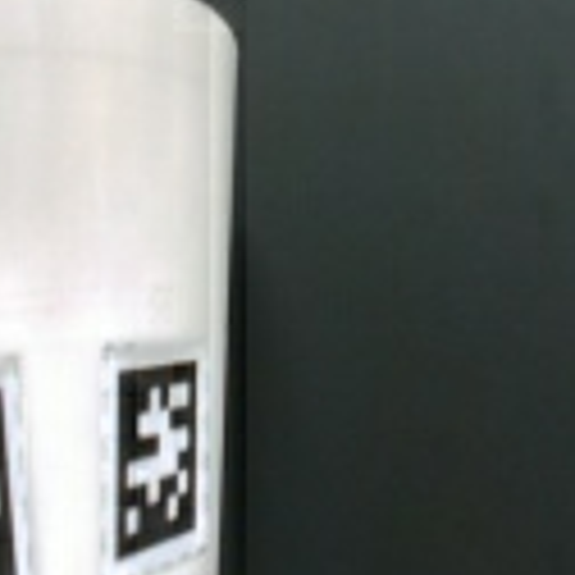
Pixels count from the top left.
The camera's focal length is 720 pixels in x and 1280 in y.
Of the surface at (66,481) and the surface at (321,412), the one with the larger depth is the surface at (321,412).
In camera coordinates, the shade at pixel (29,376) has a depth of 127 millimetres.
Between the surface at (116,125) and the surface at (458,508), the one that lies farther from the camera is the surface at (458,508).
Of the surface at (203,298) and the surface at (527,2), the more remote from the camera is the surface at (527,2).
